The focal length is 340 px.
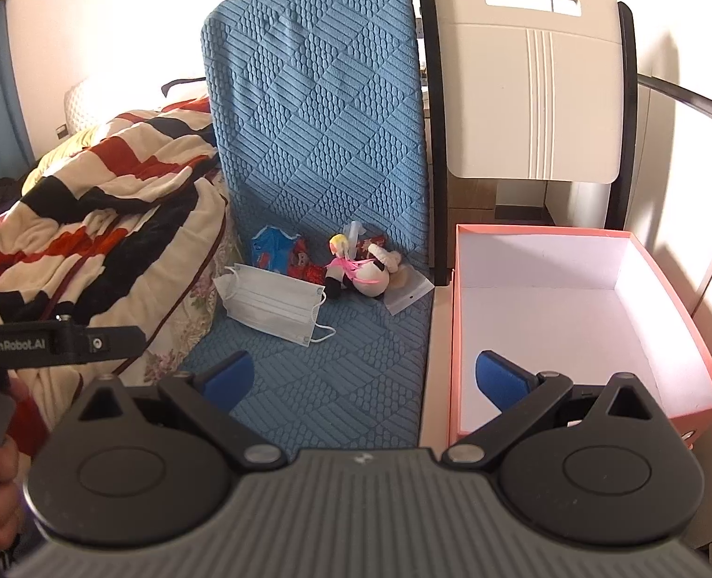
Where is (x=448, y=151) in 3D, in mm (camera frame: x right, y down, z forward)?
(137, -203, 469)

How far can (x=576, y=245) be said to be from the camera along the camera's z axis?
18.39 inches

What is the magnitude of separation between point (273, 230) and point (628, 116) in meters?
0.647

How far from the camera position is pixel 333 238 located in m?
0.557

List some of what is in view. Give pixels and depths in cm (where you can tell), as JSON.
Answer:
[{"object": "beige cabinet", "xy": [533, 99], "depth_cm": 39.7}, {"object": "pink box", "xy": [674, 301]}]

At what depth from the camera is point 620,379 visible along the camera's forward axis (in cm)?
7.1

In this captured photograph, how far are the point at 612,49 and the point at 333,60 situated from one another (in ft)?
1.434

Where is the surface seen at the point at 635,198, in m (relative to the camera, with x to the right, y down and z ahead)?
(0.622, -0.191, 0.564)

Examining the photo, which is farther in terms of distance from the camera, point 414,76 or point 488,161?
point 488,161

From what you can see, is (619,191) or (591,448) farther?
(619,191)

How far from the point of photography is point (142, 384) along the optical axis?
424 millimetres

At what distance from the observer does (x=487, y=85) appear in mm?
403

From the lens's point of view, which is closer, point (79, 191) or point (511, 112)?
point (511, 112)

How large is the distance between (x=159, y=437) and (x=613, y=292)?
0.650 m

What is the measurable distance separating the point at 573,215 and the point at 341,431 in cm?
107.9

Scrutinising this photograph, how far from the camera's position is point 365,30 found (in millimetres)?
392

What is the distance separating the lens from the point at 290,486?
4.9 centimetres

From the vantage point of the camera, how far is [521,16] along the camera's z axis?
33.0 centimetres
